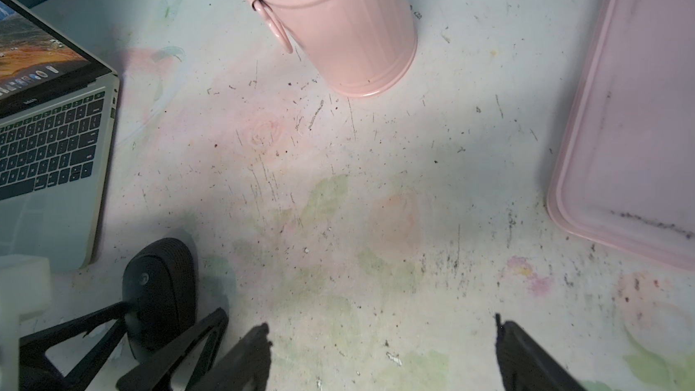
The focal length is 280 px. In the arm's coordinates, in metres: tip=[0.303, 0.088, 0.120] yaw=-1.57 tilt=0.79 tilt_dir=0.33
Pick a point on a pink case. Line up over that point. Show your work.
Pink case: at (658, 188)
Where the gripper would land: (426, 297)
Gap right in the image ≈ 0.131 m
Gap up in the image ≈ 0.059 m
Image right, in the arm's axes = (cos(yaw), sin(yaw)) = (cos(-1.57), sin(-1.57)) = (0.001, -1.000)
Image up, in the arm's axes = (-sin(yaw), cos(yaw)) = (1.000, 0.001)
Move = gap right · image right + gap up · image up = 0.131 · (0.001, -1.000) + 0.059 · (1.000, 0.001) = (0.059, -0.131) m
Target = tip + move = (0.303, 0.088) + (0.059, -0.131) = (0.362, -0.043) m
Length of the move = √(0.059² + (-0.131)²) = 0.144 m
Already lined up (within 0.02 m)? 0.144 ≥ 0.02, so no
